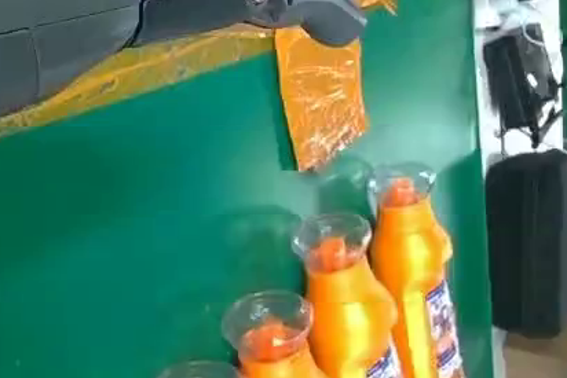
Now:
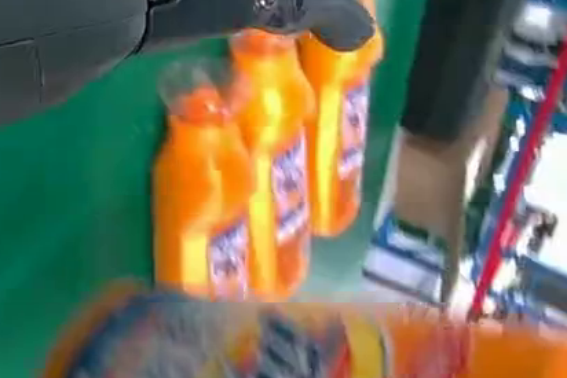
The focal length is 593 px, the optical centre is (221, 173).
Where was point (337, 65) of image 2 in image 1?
[411, 269]
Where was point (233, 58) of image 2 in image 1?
[310, 277]
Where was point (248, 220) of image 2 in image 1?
out of view
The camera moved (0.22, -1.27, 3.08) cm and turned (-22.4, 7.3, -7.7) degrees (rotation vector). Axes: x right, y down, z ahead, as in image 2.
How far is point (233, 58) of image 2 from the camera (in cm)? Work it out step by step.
In image 1: (310, 277)
Lens distortion: small
Corrected for the turn = (310, 277) rotated by (22.4, -7.3, 7.7) degrees = (234, 49)
Shift in y = 49 - 58 = -9 px, too small to triangulate
Depth ≈ 41.7 cm
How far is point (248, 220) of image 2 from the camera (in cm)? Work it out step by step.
In image 1: out of view, so can't triangulate
Depth ≈ 45.5 cm
